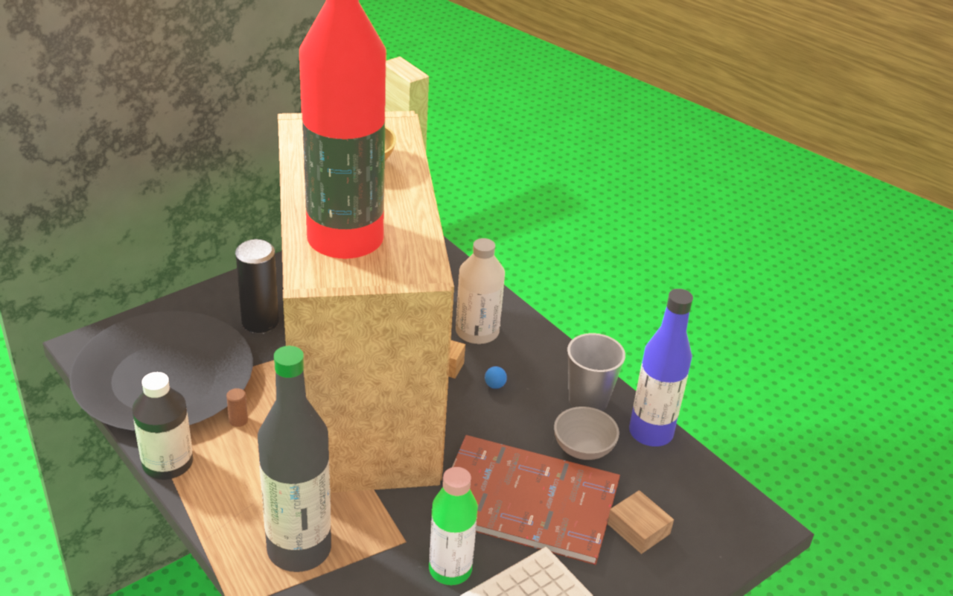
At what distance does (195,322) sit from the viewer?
1.64m

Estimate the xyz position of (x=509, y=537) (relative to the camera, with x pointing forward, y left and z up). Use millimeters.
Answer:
(1389, -40, -288)

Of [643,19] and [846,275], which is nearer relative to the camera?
[846,275]

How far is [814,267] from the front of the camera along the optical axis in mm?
3190

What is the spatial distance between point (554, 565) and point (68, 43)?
94.5cm

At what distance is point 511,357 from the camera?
165.1cm

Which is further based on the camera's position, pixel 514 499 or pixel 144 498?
pixel 144 498

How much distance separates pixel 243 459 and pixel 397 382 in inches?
10.51

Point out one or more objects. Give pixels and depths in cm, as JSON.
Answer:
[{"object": "can", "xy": [257, 286], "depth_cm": 159.9}]

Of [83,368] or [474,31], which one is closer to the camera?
[83,368]

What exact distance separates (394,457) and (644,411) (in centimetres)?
33.4

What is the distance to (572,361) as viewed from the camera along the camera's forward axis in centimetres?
152.1

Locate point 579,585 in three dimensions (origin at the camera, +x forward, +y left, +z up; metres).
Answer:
(1.329, -0.119, -0.331)

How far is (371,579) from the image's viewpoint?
1.33 meters

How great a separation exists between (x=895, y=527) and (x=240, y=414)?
158.6cm

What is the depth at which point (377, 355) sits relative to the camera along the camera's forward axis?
51.21 inches

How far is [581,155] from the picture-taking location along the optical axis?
357.6 centimetres

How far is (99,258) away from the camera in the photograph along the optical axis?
178.7cm
